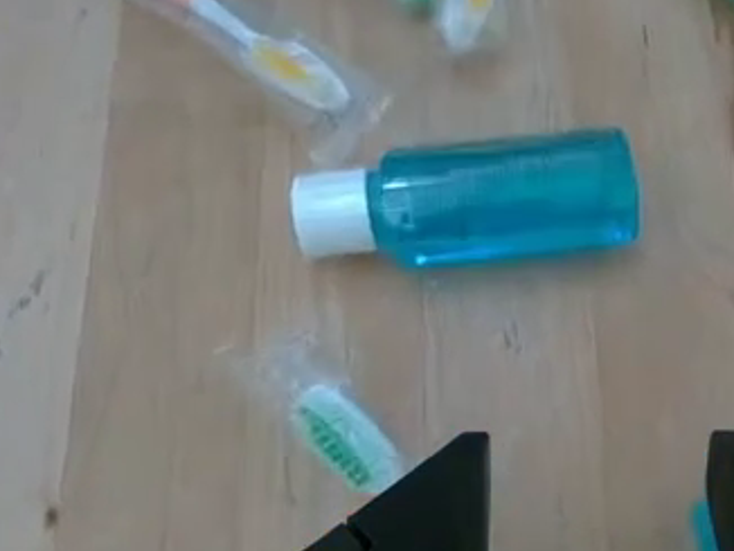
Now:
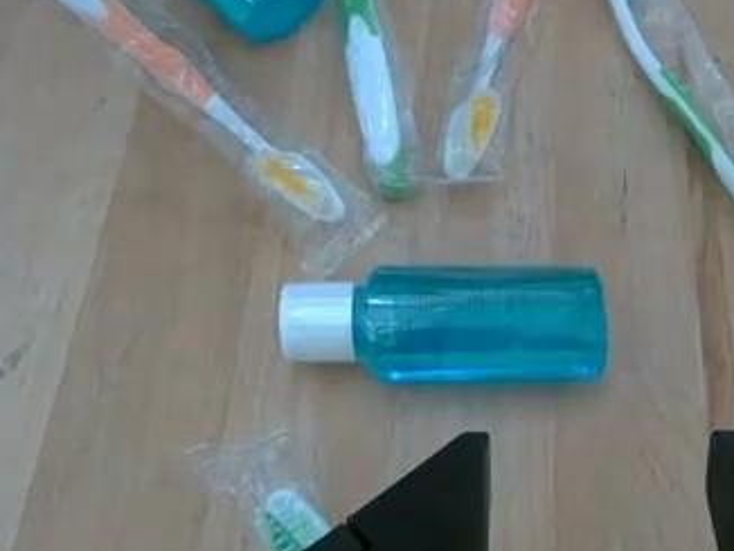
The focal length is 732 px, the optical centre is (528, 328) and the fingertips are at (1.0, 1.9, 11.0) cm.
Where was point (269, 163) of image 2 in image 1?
[263, 53]
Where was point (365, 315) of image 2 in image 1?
[382, 202]
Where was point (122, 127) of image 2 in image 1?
[109, 36]
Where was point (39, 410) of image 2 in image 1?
[69, 332]
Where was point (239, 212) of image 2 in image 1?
[242, 107]
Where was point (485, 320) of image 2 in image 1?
[507, 195]
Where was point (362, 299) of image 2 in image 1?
[377, 186]
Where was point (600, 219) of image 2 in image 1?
[620, 75]
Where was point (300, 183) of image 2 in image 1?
[298, 70]
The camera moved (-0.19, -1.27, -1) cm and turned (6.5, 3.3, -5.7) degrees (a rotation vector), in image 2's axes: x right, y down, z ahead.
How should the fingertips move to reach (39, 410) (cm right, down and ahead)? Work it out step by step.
Match in image 1: (69, 332)
Lens distortion: small
Without the rotation = (69, 332) rotated by (-6.5, -3.3, 5.7) degrees = (4, 367)
Parallax in y = 367 - 410 = -43 px
Pixels from centre = 367 - 328 = 39 px
Depth = (focal length * move down - pixels from centre * move ahead) / parallax = (732 * (-1.27) - 39 * (-1)) / (-43) = (-929.64 - (-39)) / (-43) = -890.64 / (-43) = 20.7 cm
Right of the camera: about -14.0 cm
Down from the camera: about 2.4 cm
Offset = (right, down, depth) - fingertips = (-14.0, 2.4, 20.7) - (1.0, 1.9, 11.0) = (-15.0, 0.5, 9.7) cm
Would closing now pinch that exact spot? no
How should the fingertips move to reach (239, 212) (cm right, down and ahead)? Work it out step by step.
Match in image 1: (242, 107)
Lens distortion: small
Without the rotation = (242, 107) rotated by (-6.5, -3.3, 5.7) degrees = (221, 162)
Parallax in y = 162 - 212 = -50 px
Pixels from centre = 162 - 328 = -166 px
Depth = (focal length * move down - pixels from centre * move ahead) / parallax = (732 * (-1.27) - (-166) * (-1)) / (-50) = (-929.64 - 166) / (-50) = -1095.64 / (-50) = 21.9 cm
Right of the camera = (x - centre x) * depth / focal length = (239 - 528) * 21.9 / 732 = -8.6 cm
Down from the camera = (y - centre y) * depth / focal length = (212 - 328) * 21.9 / 732 = -3.5 cm
Offset = (right, down, depth) - fingertips = (-8.6, -3.5, 21.9) - (1.0, 1.9, 11.0) = (-9.6, -5.4, 10.9) cm
Would closing now pinch that exact spot? no
